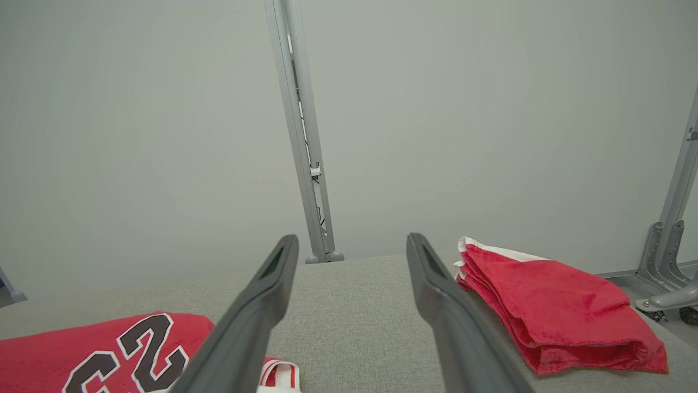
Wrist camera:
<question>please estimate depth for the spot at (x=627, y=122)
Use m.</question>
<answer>0.649 meters</answer>
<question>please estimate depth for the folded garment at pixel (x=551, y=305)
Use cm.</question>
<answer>25.0 centimeters</answer>
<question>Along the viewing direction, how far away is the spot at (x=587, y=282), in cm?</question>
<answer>28.7 centimeters</answer>
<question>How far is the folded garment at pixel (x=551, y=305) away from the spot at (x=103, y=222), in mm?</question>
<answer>985 millimeters</answer>
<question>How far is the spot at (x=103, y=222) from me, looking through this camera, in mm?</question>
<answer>721 millimeters</answer>
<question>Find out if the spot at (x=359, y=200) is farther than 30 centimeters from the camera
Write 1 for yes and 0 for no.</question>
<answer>1</answer>
